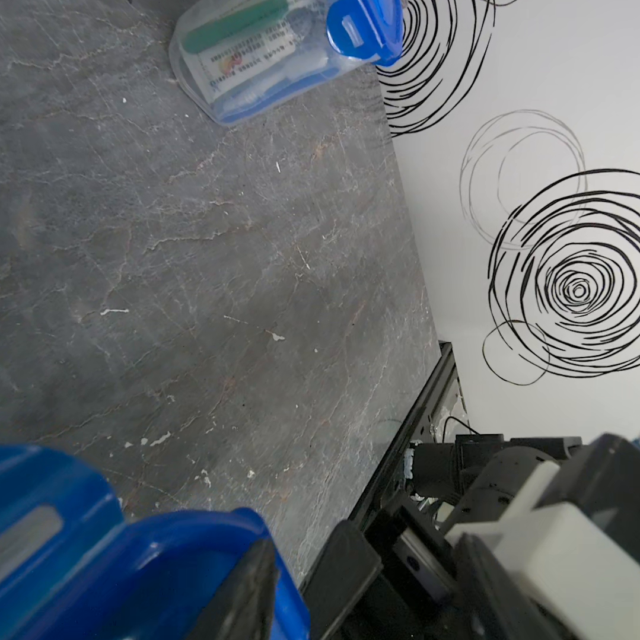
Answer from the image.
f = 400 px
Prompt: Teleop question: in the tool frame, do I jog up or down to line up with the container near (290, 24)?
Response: up

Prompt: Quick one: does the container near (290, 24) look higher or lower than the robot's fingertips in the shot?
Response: higher

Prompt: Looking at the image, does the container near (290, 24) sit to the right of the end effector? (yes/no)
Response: no

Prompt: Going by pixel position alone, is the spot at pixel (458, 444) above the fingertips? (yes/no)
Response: yes

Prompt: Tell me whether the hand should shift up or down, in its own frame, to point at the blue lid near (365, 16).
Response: up

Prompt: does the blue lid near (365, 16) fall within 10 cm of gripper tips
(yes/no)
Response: no

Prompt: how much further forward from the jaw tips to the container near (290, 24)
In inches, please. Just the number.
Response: 8.9

